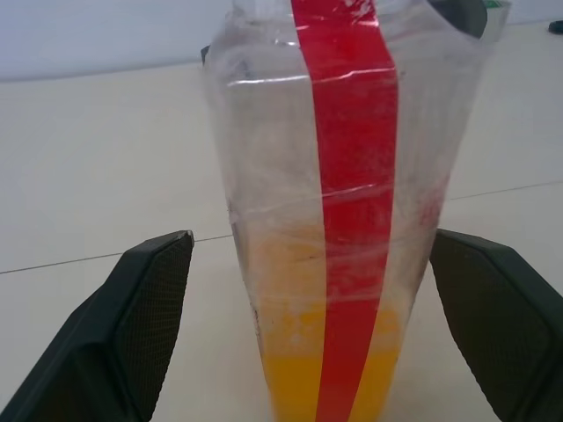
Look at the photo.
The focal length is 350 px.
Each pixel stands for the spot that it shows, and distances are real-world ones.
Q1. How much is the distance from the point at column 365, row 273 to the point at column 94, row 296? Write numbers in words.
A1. Five centimetres.

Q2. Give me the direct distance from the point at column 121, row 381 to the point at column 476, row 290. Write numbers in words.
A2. Seven centimetres.

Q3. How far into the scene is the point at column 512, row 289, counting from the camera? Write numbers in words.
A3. Six centimetres.

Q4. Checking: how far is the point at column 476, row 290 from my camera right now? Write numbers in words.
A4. Seven centimetres.

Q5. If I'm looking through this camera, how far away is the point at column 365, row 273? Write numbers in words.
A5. Seven centimetres.

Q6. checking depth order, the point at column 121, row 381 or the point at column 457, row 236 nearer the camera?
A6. The point at column 121, row 381.

